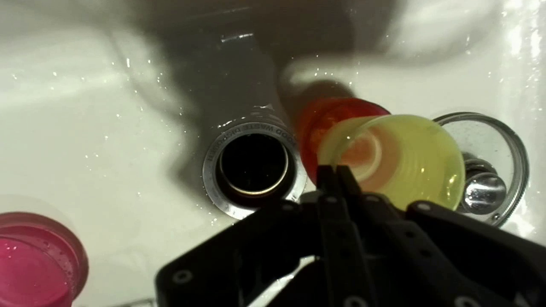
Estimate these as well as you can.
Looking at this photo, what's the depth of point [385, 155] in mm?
240 mm

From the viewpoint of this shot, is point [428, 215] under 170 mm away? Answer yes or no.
yes

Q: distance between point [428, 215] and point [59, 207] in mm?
340 mm

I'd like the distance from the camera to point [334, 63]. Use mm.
314 mm

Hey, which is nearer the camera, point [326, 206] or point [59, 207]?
point [326, 206]

